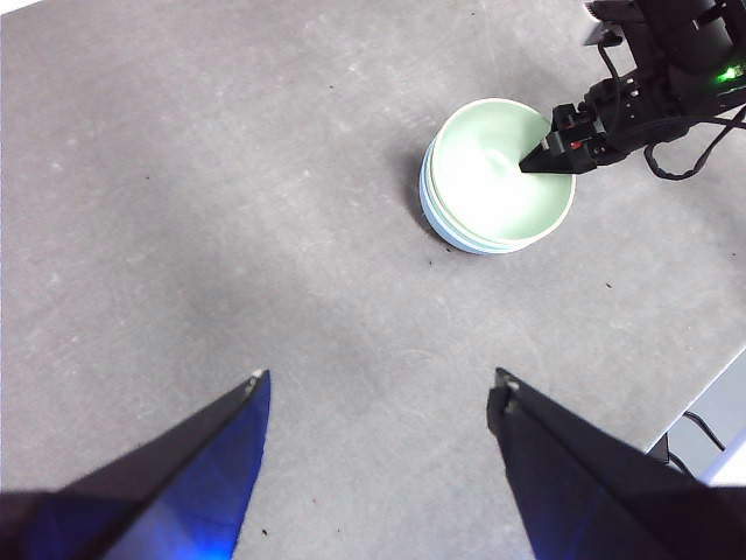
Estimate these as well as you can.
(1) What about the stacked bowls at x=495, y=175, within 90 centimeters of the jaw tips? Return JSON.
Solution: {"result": true}
